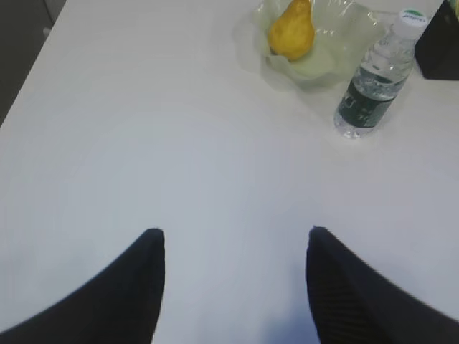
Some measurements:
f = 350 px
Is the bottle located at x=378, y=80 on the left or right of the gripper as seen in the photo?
For the bottle located at x=378, y=80, it's right.
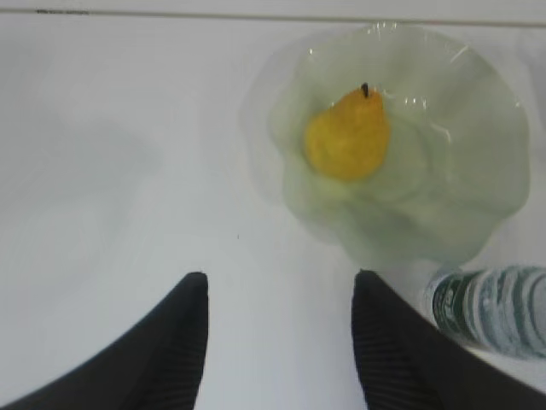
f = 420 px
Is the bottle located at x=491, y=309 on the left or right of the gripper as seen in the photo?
For the bottle located at x=491, y=309, it's right.
